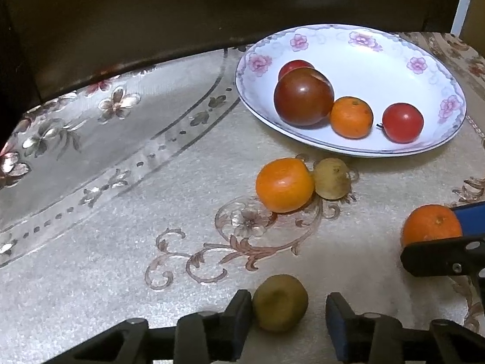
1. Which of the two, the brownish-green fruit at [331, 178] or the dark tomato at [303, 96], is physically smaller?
the brownish-green fruit
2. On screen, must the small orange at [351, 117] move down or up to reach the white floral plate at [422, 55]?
up
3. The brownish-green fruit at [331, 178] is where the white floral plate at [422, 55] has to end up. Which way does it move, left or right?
left
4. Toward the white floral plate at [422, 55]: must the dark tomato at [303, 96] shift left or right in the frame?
right
